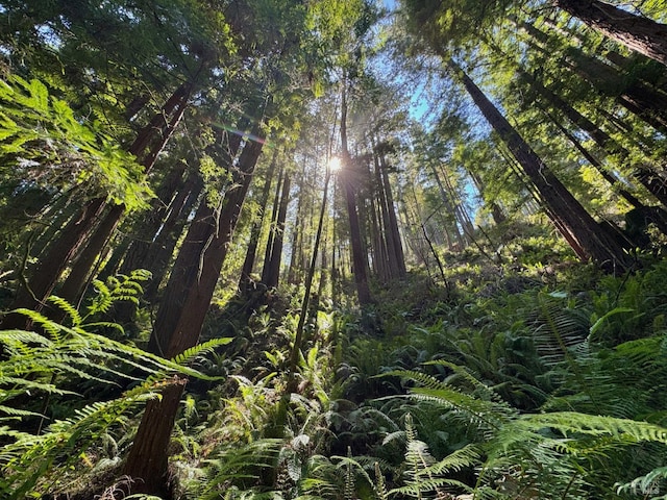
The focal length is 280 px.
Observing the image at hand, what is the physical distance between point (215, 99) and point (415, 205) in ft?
67.1

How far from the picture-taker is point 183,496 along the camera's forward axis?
2668 mm

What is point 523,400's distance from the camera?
9.87 ft

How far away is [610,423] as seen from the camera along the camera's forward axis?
2.67 feet

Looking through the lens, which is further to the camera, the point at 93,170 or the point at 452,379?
the point at 452,379

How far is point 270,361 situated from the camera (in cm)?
580

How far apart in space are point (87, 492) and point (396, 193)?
738 inches

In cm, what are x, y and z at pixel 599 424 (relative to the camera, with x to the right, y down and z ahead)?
(75, 49, 79)

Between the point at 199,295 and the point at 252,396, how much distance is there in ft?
5.08

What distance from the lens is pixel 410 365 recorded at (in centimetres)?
482

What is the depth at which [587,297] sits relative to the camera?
504 cm

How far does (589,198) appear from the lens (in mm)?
8859

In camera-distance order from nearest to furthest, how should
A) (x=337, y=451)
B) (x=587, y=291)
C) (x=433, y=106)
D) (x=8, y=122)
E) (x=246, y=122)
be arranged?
(x=8, y=122) < (x=337, y=451) < (x=587, y=291) < (x=246, y=122) < (x=433, y=106)

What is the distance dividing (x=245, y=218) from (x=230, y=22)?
3.56 meters

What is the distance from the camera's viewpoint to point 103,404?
1130mm

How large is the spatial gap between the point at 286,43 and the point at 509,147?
539 centimetres

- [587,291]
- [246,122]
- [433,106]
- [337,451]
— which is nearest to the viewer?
[337,451]

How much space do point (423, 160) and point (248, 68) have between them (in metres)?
7.18

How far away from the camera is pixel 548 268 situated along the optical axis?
755cm

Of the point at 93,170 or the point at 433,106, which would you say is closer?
the point at 93,170

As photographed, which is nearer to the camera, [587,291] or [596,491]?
[596,491]

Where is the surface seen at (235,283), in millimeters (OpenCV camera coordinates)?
(-4281, 1472, 12328)

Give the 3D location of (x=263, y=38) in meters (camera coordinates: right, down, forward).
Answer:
(-1.14, -3.44, 4.61)
